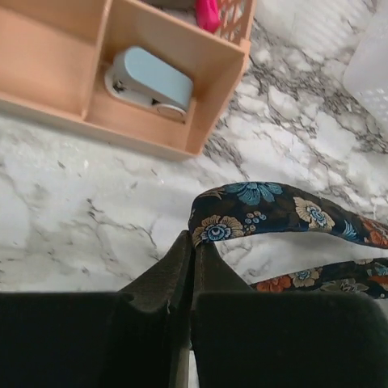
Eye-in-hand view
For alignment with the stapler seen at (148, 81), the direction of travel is left.
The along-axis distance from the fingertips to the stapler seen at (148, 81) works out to 11.5 cm.
